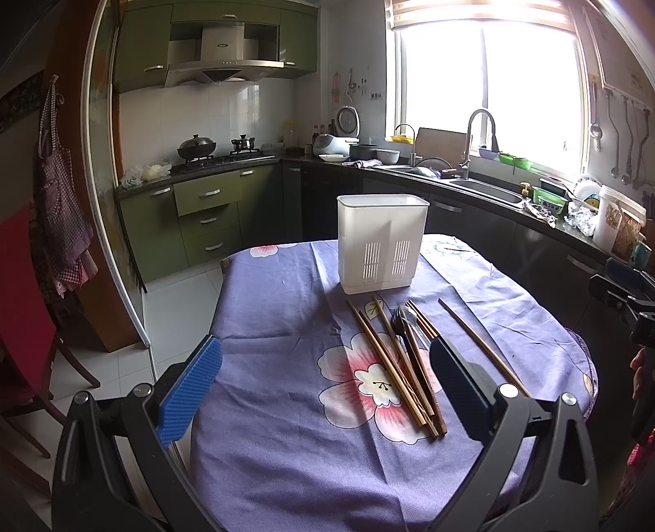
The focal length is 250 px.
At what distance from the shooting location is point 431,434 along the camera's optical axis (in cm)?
20.7

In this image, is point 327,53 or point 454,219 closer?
point 454,219

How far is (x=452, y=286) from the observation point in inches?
17.30

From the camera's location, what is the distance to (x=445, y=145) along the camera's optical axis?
1.307 metres

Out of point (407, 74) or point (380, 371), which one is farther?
point (407, 74)

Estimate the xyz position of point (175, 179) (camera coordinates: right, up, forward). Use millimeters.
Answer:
(-1005, 597, 1395)

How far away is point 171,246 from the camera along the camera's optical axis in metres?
1.581

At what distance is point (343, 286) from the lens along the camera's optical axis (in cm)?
42.9

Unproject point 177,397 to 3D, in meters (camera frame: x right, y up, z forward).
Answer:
(-0.052, -0.045, 0.069)

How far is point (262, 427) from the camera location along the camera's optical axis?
0.222 metres

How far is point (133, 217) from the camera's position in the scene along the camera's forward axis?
1309mm

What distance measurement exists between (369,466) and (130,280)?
165.0 cm

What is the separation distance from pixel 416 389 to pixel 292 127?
2.577 metres

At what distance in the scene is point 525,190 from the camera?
3.055 ft

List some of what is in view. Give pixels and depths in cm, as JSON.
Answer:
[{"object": "white slotted utensil holder", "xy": [382, 243], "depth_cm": 38.8}, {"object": "dark spoon", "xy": [403, 323], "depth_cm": 34.9}, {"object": "purple flowered cloth", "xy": [286, 310], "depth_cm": 39.3}]

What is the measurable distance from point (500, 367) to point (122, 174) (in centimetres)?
228.8

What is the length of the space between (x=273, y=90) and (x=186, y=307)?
2.125 meters

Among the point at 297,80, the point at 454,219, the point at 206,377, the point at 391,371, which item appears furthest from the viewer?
the point at 297,80
